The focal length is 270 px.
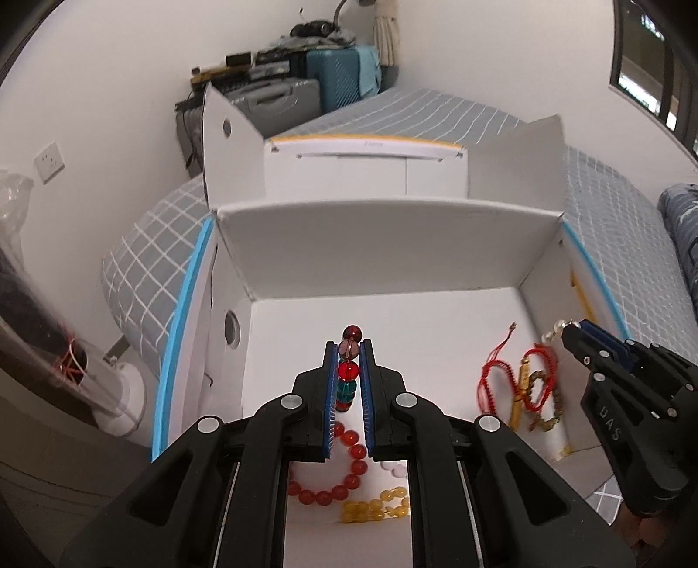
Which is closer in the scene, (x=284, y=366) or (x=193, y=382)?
(x=193, y=382)

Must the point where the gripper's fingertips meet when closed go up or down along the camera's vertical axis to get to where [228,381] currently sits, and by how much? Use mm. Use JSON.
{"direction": "down", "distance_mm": 42}

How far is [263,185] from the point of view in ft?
1.24

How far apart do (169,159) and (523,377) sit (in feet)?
3.37

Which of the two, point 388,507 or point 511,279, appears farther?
point 511,279

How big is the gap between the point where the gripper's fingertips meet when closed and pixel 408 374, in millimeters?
128

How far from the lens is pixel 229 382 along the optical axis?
0.645 ft

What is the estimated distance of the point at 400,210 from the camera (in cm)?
20.2

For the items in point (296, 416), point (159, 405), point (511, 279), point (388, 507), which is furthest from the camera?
point (511, 279)

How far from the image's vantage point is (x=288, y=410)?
69 mm

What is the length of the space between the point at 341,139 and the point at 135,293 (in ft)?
1.28

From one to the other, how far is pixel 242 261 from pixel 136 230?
1.047 ft

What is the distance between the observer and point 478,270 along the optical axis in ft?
0.88

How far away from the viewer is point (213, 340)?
177 millimetres

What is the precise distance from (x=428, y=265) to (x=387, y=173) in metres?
0.22

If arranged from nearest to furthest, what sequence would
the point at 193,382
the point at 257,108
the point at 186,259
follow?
the point at 193,382 → the point at 186,259 → the point at 257,108

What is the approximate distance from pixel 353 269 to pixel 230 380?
0.15 m

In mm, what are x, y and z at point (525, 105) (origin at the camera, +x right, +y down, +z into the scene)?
(762, -776, 752)

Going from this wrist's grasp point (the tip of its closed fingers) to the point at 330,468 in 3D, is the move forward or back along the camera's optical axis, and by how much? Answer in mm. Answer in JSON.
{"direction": "forward", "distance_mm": 54}

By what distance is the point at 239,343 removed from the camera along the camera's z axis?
231 millimetres

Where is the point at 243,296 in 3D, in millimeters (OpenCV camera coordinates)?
(-103, 9, 254)

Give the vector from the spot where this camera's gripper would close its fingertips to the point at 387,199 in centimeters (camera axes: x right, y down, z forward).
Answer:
(3.1, -10.1, 6.4)

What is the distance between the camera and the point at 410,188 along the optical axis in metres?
0.41

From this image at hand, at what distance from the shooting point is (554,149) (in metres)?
0.20

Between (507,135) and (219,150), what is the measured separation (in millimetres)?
362

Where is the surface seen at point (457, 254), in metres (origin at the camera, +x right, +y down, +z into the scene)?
(0.108, -0.032, 0.245)

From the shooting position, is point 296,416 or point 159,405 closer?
point 296,416
